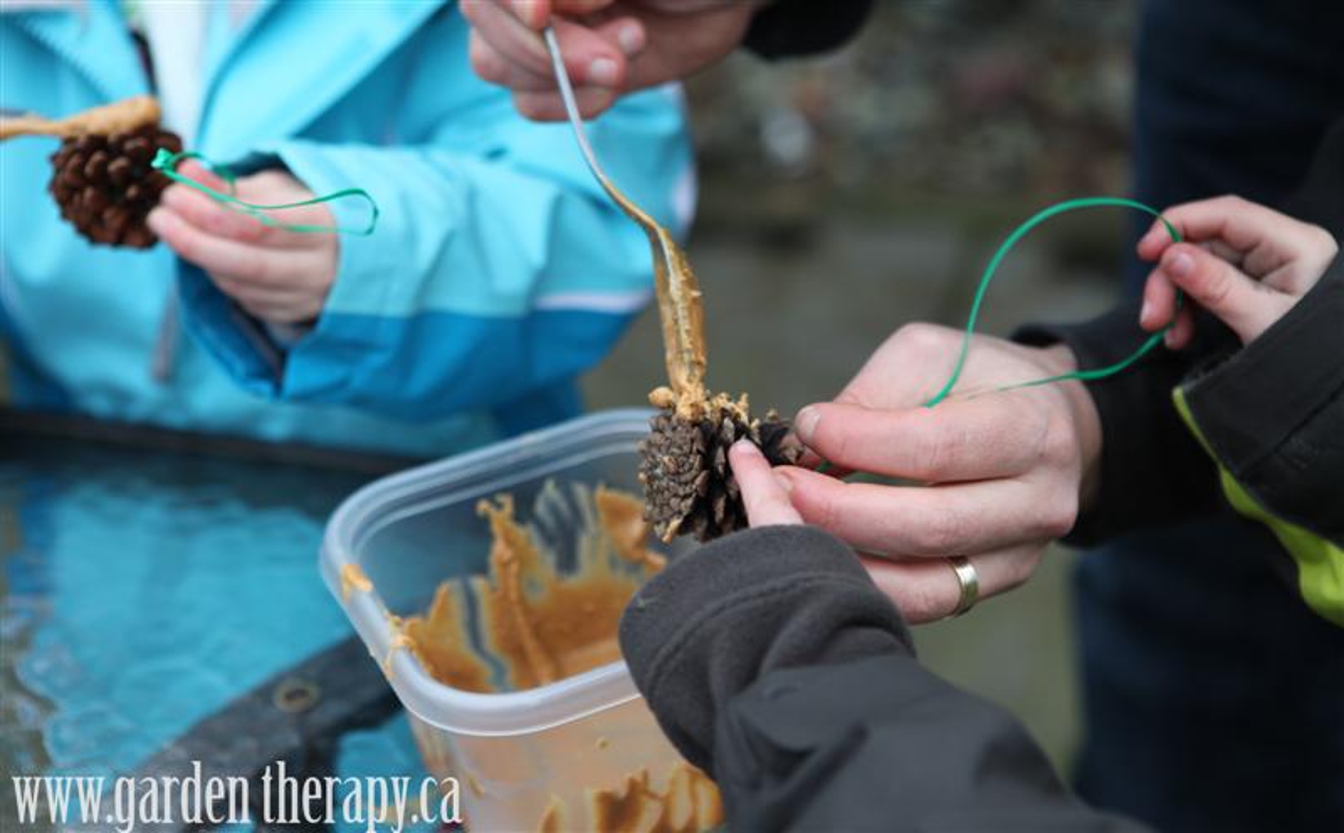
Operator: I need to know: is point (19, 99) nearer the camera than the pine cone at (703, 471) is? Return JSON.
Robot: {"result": false}
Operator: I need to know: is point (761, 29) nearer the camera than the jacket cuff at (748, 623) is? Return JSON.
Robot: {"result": false}
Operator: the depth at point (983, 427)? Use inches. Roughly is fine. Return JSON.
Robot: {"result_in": 26}
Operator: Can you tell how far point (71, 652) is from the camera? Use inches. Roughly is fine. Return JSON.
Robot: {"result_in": 29}
